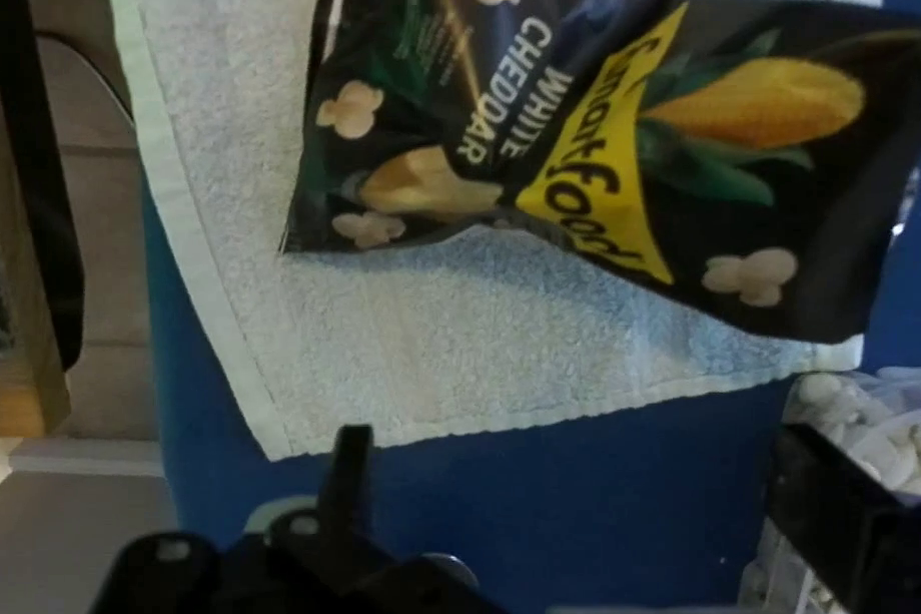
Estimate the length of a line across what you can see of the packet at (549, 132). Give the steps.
True size ≈ 15.1 cm
Edge pixels: (307, 98), (905, 183)
Size in pixels = √((905 - 307)² + (183 - 98)²) = 604 px
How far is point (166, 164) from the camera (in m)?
0.234
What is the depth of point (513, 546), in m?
0.293
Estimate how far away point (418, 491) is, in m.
0.284
